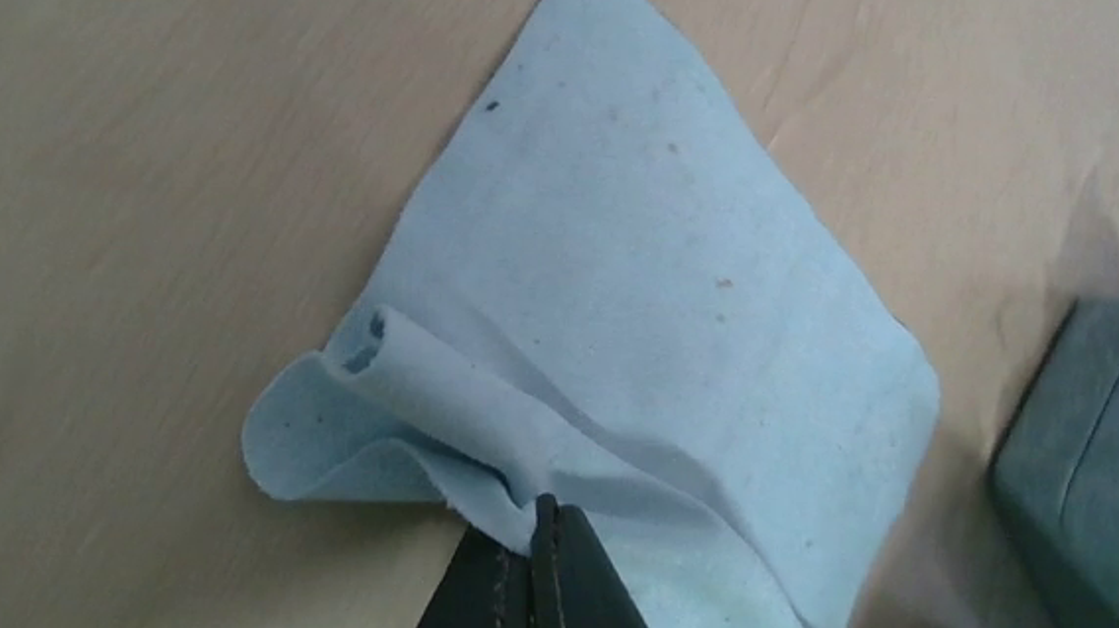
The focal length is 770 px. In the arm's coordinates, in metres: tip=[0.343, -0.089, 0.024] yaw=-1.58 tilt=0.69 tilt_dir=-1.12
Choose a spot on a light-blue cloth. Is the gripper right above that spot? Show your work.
Light-blue cloth: pixel (657, 270)
Going straight down, the gripper lands at: (531, 544)
Gap right in the picture ~ 0.029 m
Gap up in the picture ~ 0.030 m
Picture right, in the arm's axes = (cos(yaw), sin(yaw)) = (cos(-1.58), sin(-1.58)) = (-0.009, -1.000)
Picture up, in the arm's axes = (-sin(yaw), cos(yaw)) = (1.000, -0.009)
Move = gap right * picture right + gap up * picture up = 0.029 * (-0.009, -1.000) + 0.030 * (1.000, -0.009) = (0.030, -0.029) m
Target = tip + move = (0.343, -0.089) + (0.030, -0.029) = (0.373, -0.118) m
Distance to move = sqrt(0.030**2 + (-0.029)**2) = 0.042 m
Lined up (within 0.02 m)? 0.042 >= 0.02, so no
